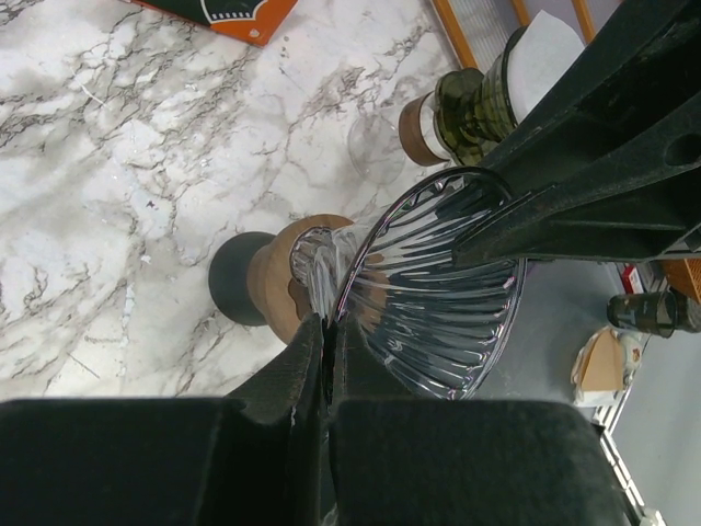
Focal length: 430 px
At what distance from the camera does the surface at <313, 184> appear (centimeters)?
46
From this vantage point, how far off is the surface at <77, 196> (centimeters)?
34
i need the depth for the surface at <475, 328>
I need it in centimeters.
19
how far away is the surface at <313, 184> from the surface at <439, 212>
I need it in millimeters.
311
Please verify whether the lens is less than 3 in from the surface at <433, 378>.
No.
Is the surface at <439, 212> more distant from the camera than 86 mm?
Yes.
